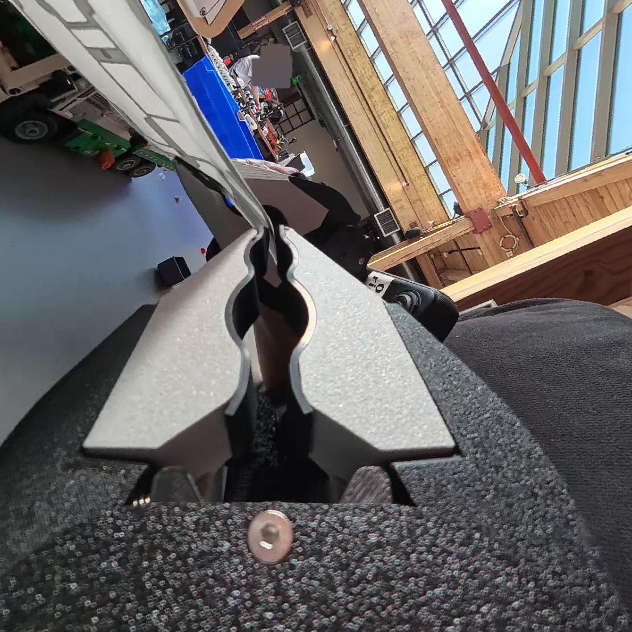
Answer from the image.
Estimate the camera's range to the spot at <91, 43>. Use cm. 10.1
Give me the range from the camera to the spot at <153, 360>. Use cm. 7.9
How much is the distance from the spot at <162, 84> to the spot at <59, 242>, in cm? 17.1
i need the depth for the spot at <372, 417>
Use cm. 7.4
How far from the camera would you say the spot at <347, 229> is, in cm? 26.2
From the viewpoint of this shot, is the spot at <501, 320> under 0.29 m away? no
